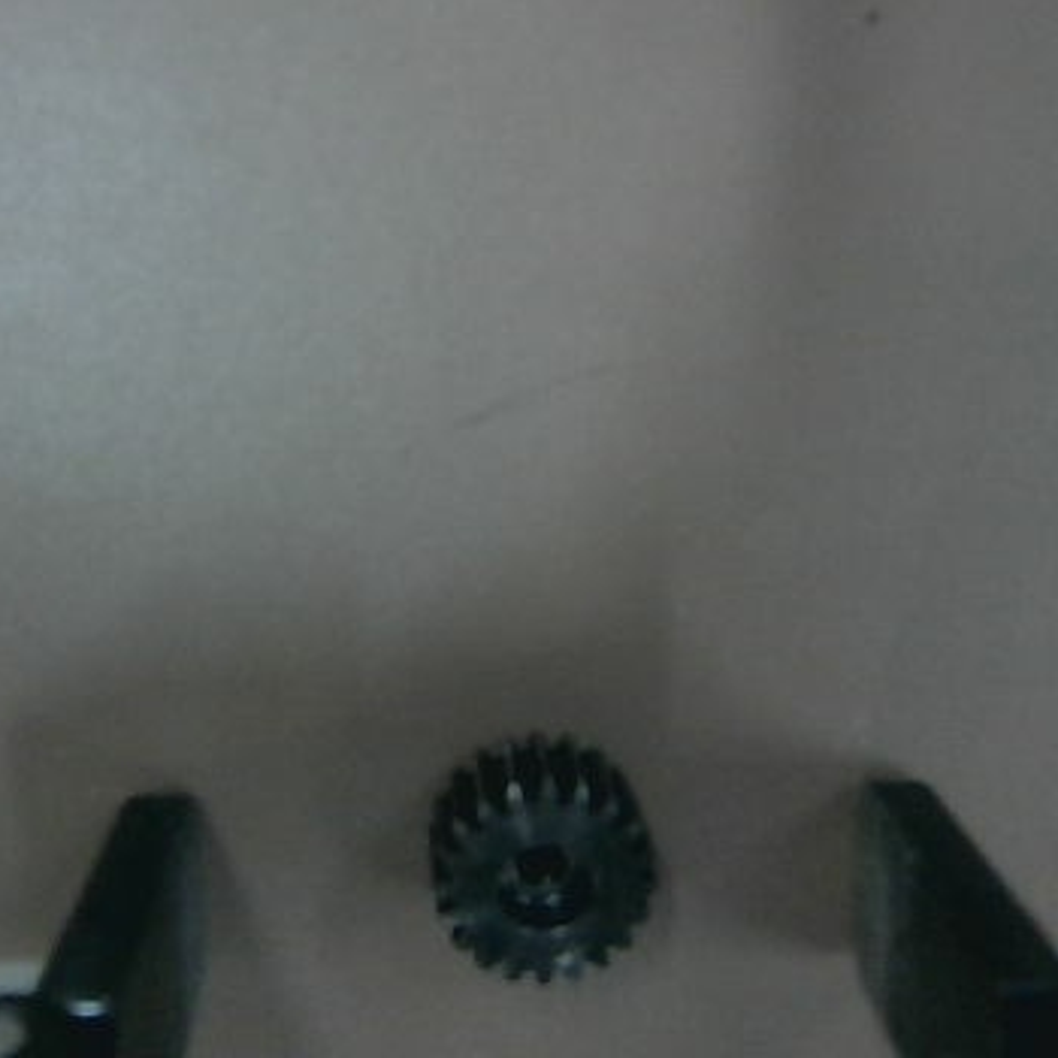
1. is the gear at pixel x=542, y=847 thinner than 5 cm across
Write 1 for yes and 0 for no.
1
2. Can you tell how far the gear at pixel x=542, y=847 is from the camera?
Maybe 13.8 cm.
